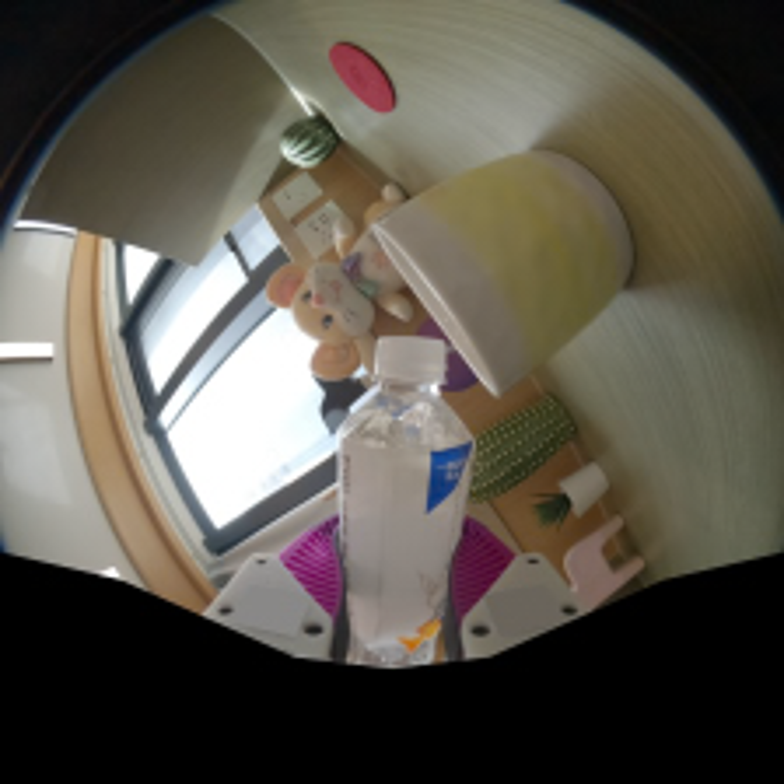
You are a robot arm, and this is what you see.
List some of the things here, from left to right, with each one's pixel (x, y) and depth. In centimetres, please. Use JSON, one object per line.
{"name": "plush mouse toy", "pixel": [334, 306], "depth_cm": 37.3}
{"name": "yellow and white cup", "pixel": [512, 257], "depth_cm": 8.3}
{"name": "green cactus plush", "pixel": [516, 446], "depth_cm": 34.9}
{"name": "small potted plant", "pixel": [582, 488], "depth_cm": 31.9}
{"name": "pink plastic stand", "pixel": [593, 579], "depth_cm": 29.1}

